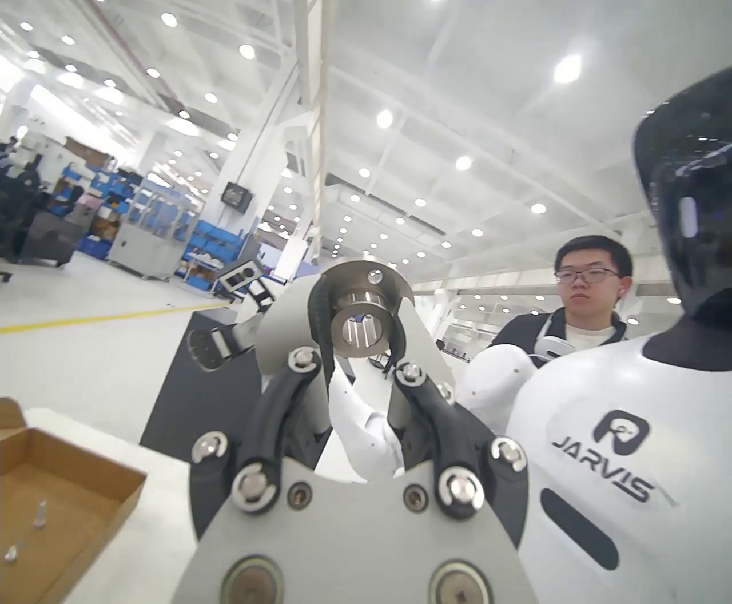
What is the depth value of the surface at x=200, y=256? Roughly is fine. ~229 in.
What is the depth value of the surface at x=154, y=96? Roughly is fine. ~222 in.
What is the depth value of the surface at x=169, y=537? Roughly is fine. ~16 in.
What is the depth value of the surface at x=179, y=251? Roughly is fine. ~217 in.
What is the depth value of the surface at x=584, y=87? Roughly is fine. ~124 in.
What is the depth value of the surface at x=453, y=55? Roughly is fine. ~137 in.
